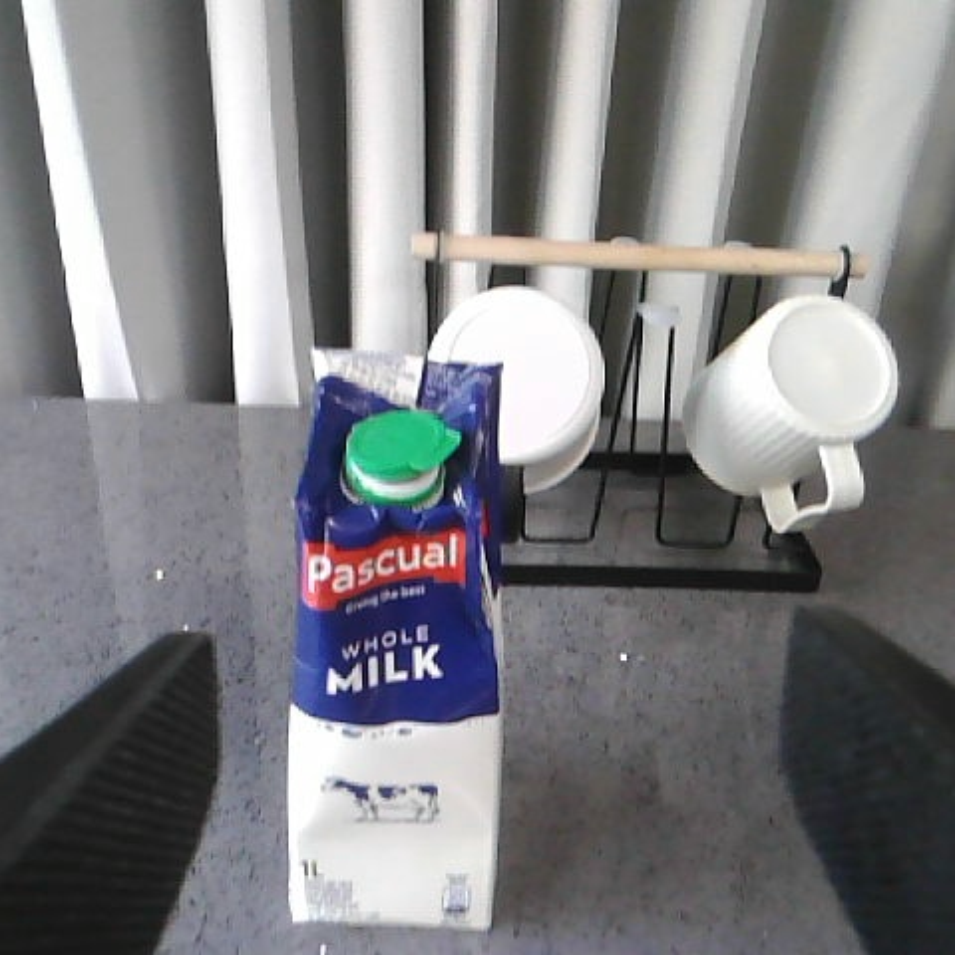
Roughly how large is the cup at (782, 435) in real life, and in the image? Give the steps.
Real size ≈ 11.6 cm
Endpoints: (728, 490), (883, 335)
Apparent size = sqrt((883 - 728)^2 + (490 - 335)^2) = 219 px
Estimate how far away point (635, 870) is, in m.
0.39
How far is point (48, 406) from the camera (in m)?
0.68
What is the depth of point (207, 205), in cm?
65.9
